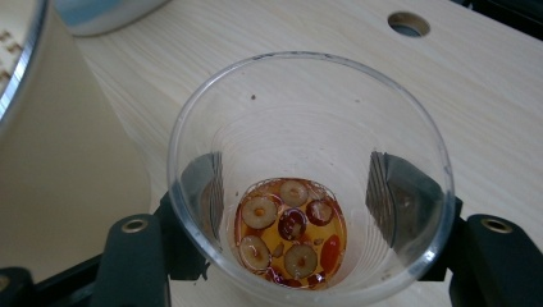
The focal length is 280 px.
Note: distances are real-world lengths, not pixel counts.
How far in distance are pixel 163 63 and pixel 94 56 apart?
0.07 m

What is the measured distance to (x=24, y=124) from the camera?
0.295 ft

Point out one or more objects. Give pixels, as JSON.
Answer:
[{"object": "clear plastic cup", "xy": [307, 109]}]

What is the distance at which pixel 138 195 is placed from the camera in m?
0.18

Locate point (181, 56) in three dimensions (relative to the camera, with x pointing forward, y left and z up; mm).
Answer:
(276, 89, 96)

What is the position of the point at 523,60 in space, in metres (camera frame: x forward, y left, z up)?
(0.294, -0.268, 0.098)

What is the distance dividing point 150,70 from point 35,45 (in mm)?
183

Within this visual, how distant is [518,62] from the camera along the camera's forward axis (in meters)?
0.29

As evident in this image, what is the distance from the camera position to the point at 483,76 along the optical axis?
279 mm

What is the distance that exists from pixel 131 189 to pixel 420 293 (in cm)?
19.3

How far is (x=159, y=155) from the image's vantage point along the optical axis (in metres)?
0.22

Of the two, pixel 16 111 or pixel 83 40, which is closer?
pixel 16 111

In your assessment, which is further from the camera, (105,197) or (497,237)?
(105,197)

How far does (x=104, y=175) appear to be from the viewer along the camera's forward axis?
0.14m

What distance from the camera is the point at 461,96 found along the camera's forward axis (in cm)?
26.4

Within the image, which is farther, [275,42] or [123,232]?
[275,42]

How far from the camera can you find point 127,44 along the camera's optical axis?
0.28 m

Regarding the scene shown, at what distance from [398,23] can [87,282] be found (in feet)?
1.26
